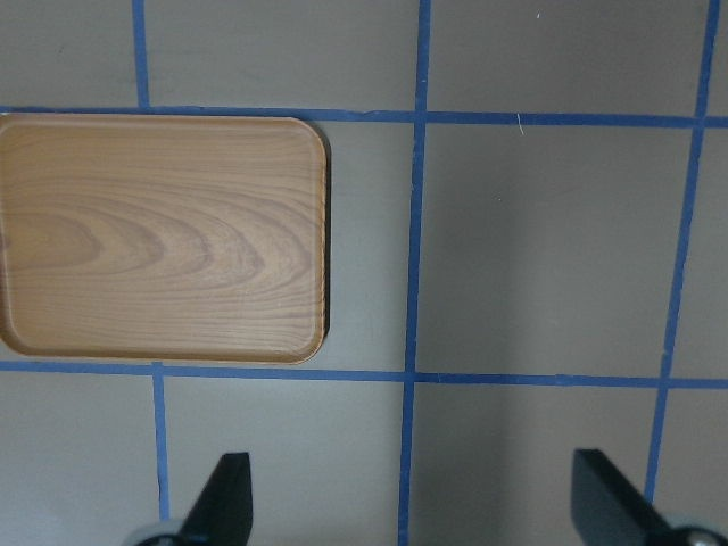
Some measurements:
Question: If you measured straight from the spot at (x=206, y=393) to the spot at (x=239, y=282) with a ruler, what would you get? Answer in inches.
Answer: Around 4.6 inches.

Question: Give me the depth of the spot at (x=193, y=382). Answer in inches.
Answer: That's 20.0 inches.

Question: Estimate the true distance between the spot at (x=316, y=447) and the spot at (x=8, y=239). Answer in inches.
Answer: roughly 13.7 inches

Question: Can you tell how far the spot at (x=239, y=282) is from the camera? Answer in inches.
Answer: Depth: 19.2 inches.

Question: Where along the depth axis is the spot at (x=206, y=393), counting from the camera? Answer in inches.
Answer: Maybe 20.0 inches.

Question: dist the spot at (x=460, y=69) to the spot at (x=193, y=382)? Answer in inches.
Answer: Straight line: 14.9 inches.

